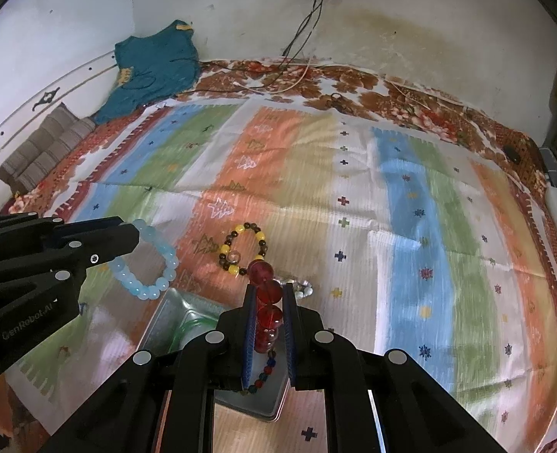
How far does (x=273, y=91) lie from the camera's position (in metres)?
0.693

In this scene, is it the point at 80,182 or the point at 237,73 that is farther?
the point at 237,73

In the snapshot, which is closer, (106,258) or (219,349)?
(219,349)

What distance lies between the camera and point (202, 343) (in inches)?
2.74

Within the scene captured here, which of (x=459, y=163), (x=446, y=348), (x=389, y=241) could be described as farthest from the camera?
(x=459, y=163)

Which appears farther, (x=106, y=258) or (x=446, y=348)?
(x=446, y=348)

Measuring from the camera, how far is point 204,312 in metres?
0.252

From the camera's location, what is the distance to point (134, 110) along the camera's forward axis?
0.661m

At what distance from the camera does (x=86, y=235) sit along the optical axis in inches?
3.63

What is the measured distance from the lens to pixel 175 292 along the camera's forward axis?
0.728 feet

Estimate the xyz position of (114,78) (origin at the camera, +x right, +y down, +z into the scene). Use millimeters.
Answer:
(-756, -704, 742)

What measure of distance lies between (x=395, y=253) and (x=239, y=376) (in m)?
0.321

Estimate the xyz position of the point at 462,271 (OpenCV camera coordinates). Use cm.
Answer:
(30.7, 7.1, 30.1)

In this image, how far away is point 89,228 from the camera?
0.351 feet

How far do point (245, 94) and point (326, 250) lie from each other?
0.611 metres

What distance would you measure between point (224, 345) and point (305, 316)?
0.036 meters

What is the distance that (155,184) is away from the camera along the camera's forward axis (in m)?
0.406

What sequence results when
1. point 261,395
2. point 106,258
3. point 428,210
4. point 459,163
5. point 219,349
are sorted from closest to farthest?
point 219,349 → point 106,258 → point 261,395 → point 428,210 → point 459,163

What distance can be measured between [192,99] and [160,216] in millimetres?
542

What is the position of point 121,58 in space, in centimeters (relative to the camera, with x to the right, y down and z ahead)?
(-72.5, -80.0, 71.2)

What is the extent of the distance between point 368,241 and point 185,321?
0.270 metres

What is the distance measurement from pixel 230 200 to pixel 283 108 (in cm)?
38.6

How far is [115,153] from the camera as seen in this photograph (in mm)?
497
